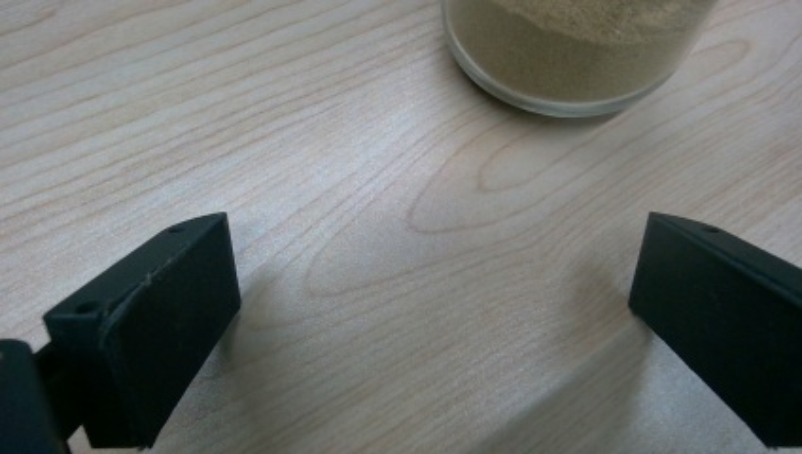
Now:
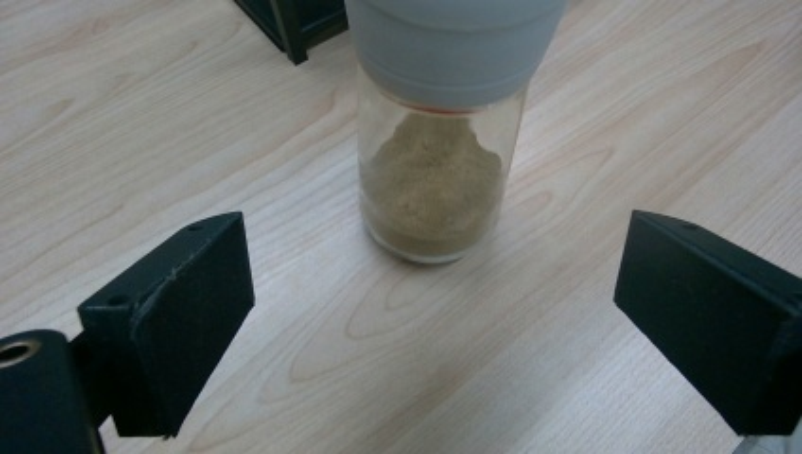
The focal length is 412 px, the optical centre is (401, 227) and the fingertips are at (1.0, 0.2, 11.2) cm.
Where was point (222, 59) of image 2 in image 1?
out of view
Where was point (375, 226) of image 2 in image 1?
[477, 42]
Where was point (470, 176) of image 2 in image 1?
out of view
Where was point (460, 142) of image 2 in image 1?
out of view
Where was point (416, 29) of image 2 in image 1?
out of view
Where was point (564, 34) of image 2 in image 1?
out of view
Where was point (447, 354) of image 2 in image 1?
[587, 271]
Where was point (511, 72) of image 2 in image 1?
out of view
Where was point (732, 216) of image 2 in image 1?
out of view
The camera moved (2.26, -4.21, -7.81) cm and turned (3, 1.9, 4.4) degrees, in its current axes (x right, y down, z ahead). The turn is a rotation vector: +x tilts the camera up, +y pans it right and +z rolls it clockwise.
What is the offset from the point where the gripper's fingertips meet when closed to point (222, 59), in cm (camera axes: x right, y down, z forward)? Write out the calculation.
Match in image 1: out of view, so can't triangulate
Depth by eye ≈ 26.0 cm
Right of the camera = (x − centre x) × depth / focal length = (222 − 401) × 26.0 / 412 = -11.3 cm
Down from the camera = (y − centre y) × depth / focal length = (59 − 227) × 26.0 / 412 = -10.6 cm
Offset = (right, down, depth) − fingertips = (-11.3, -10.6, 26.0) − (1.0, 0.2, 11.2) = (-12.3, -10.8, 14.8) cm
Would closing now pinch that exact spot? no
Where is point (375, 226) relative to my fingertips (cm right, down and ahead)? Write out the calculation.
Match in image 1: (477, 42)
Lens distortion: small
With the camera's turn undone = (477, 42) rotated by (-3, -1.9, -4.4) degrees = (448, 64)
Parallax in y = 64 − 226 = -162 px
Pixels from centre = 64 − 227 = -163 px
Depth = (focal length × move down − pixels from centre × move ahead) / parallax = (412 × (-4.21) − (-163) × (-7.81)) / (-162) = (-1734.52 − 1273.03) / (-162) = -3007.55 / (-162) = 18.6 cm
Right of the camera = (x − centre x) × depth / focal length = (375 − 401) × 18.6 / 412 = -1.2 cm
Down from the camera = (y − centre y) × depth / focal length = (226 − 227) × 18.6 / 412 = 0.0 cm
Offset = (right, down, depth) − fingertips = (-1.2, 0.0, 18.6) − (1.0, 0.2, 11.2) = (-2.2, -0.2, 7.4) cm
Would closing now pinch that exact spot? no
